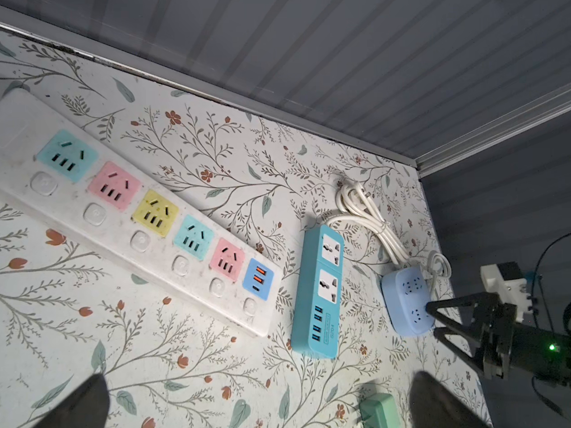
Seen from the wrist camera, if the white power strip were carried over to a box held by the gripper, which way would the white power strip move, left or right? right
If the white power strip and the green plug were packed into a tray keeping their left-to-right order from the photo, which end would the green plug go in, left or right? right
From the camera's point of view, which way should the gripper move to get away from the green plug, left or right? left
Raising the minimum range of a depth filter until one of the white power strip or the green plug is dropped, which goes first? the white power strip
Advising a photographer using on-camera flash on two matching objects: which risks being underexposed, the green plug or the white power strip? the green plug
